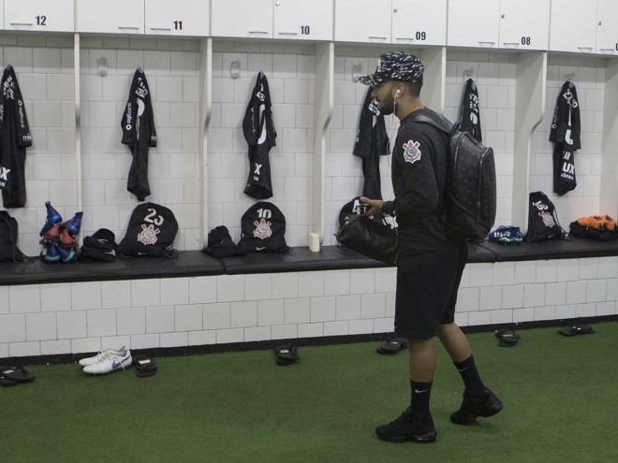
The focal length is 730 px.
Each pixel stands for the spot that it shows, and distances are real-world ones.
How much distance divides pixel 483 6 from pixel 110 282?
9.54ft

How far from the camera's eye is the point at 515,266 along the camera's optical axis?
4.66 m

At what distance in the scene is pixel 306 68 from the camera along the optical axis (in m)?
4.77

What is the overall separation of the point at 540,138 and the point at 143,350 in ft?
10.6

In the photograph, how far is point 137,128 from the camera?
14.3ft

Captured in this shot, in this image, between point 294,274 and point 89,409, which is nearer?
point 89,409

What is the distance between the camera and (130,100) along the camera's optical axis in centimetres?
439

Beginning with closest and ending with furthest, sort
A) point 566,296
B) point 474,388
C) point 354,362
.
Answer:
1. point 474,388
2. point 354,362
3. point 566,296

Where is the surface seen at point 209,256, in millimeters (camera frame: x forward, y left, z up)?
(4359, 603, -153)

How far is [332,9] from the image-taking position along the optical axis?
441 cm

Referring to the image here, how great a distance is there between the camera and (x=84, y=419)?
308cm

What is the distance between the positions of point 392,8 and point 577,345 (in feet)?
7.56

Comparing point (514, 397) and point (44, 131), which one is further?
point (44, 131)

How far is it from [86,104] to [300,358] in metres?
2.02

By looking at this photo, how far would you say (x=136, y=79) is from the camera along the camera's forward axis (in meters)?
4.38

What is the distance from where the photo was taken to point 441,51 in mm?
4690

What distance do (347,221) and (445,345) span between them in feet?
2.09

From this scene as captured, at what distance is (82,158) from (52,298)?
40.0 inches

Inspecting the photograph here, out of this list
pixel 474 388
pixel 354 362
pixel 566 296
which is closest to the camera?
pixel 474 388

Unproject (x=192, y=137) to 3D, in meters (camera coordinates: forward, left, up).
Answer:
(4.59, 0.74, 0.60)

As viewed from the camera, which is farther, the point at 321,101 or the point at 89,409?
the point at 321,101

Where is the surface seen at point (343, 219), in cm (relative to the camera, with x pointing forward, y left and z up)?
(491, -23, 8)

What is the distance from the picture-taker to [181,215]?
4.63m
